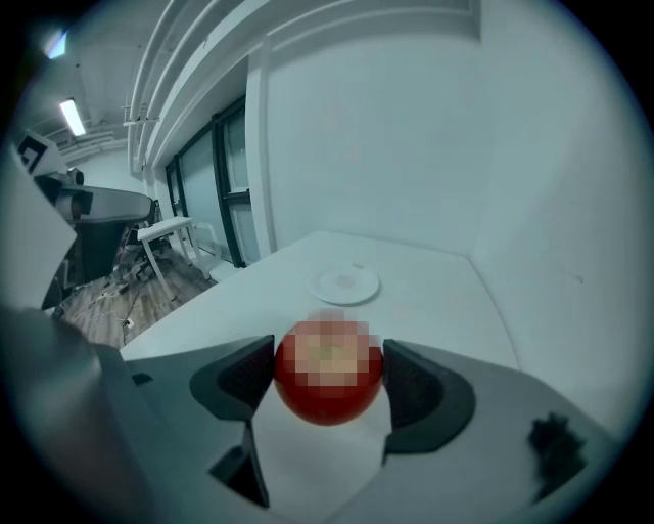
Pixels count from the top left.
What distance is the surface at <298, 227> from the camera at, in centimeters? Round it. About 75cm from the camera.
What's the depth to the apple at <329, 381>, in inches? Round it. That's 3in.
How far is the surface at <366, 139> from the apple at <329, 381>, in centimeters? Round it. approx 64cm
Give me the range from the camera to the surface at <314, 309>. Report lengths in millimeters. I'd say 267mm.
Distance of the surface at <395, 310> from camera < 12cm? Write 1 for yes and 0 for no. 0
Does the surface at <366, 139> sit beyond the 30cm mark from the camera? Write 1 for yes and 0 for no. 1
